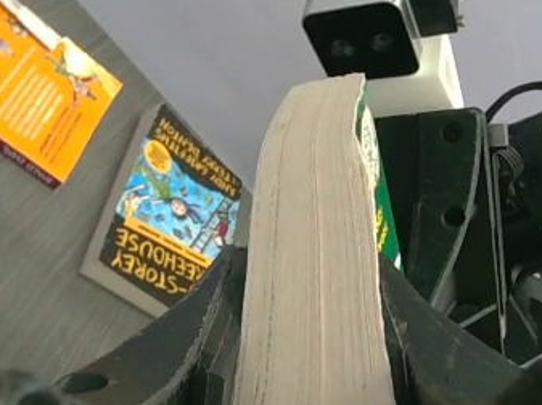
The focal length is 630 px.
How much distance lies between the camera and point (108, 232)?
51.7 centimetres

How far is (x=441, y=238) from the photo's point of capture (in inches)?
8.67

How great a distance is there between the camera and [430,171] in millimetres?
231

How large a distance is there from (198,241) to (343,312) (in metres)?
0.493

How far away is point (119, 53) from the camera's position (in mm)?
666

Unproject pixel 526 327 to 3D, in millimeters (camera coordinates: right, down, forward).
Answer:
(139, 68, 336)

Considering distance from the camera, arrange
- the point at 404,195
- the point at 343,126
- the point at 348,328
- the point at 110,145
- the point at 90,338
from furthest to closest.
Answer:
the point at 110,145
the point at 90,338
the point at 404,195
the point at 343,126
the point at 348,328

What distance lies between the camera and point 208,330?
97 millimetres

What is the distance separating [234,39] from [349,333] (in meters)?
0.598

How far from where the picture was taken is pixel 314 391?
0.311ft

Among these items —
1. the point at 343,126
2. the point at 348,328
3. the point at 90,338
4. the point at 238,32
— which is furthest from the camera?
the point at 238,32

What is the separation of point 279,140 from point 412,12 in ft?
0.410

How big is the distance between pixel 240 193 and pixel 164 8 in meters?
0.211

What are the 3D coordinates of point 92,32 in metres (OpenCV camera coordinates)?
(-0.179, -0.172, 0.647)

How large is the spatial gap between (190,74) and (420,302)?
622mm

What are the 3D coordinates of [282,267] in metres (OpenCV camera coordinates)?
(0.002, 0.012, 0.117)

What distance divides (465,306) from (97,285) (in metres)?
0.341

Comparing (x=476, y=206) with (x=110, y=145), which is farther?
(x=110, y=145)

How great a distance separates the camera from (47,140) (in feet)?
1.718

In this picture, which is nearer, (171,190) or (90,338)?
(90,338)

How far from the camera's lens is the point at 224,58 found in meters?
0.681

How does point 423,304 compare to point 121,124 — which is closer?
point 423,304

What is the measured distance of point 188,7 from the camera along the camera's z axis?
0.659 m
